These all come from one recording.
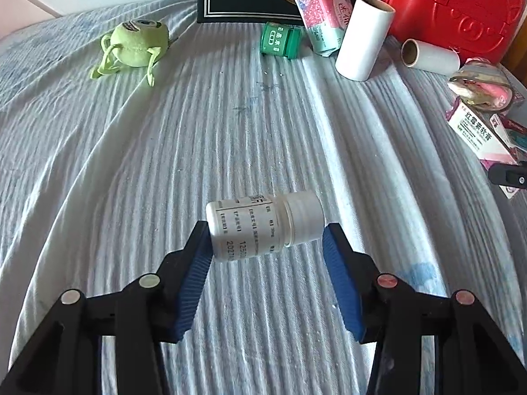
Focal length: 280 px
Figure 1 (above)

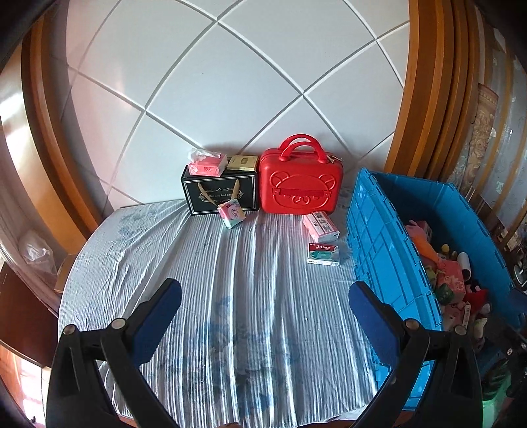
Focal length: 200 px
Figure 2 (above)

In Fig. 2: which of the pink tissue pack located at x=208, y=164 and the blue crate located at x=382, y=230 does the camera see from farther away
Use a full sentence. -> Comparing the pink tissue pack located at x=208, y=164 with the blue crate located at x=382, y=230, the object at greater depth is the pink tissue pack.
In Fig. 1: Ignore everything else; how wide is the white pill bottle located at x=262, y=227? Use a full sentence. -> Measured across, the white pill bottle located at x=262, y=227 comes to 0.025 m.
